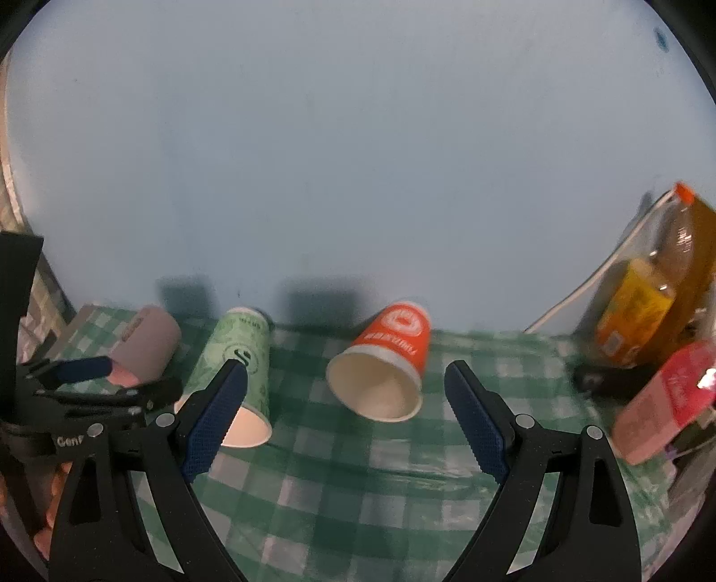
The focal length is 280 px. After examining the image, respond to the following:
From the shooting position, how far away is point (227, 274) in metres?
0.304

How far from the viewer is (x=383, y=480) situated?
0.194 meters

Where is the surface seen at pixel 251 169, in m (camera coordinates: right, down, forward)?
(-0.088, -0.111, 0.225)

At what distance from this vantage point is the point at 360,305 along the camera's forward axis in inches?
12.28

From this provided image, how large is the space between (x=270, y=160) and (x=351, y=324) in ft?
0.669

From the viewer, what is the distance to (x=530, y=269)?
0.840ft

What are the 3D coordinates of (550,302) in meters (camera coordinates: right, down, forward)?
(0.254, 0.014, 0.279)

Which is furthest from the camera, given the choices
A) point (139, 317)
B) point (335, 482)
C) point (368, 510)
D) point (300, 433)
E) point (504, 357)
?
point (504, 357)

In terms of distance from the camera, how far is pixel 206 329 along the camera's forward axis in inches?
13.09

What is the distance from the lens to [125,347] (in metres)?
0.217

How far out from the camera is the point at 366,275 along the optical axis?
0.286 metres

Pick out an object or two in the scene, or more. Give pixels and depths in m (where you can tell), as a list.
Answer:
- yellow carton (635, 313)
- green cup (256, 384): 0.211 m
- orange cap (683, 193)
- orange cup (389, 358): 0.202 m
- pink box (662, 398)

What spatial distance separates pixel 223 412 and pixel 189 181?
0.809 feet

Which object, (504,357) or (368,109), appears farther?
(504,357)

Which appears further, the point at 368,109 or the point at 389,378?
the point at 389,378

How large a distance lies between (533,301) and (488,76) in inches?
9.93

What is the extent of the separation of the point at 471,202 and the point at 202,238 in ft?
0.916

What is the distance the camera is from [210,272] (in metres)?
0.304
